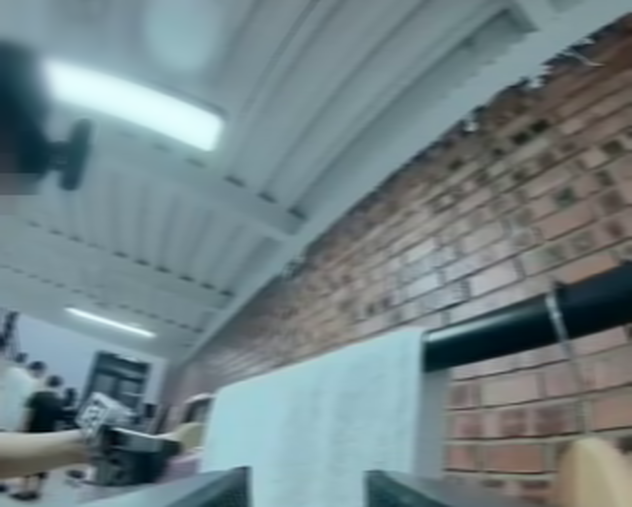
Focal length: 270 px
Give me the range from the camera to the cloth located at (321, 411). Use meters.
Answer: 0.19 meters.
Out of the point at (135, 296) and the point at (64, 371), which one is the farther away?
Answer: The point at (64, 371).
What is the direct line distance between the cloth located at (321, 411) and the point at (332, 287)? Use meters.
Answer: 0.92 meters.
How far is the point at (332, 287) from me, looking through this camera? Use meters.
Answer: 1.10 meters.
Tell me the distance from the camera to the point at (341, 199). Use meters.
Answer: 1.40 meters.
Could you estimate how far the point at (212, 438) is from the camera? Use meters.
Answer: 0.35 meters.
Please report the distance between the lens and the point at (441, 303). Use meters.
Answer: 0.64 meters.
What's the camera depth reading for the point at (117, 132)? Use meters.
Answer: 1.46 meters.
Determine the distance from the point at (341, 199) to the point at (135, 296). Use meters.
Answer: 3.04 meters.
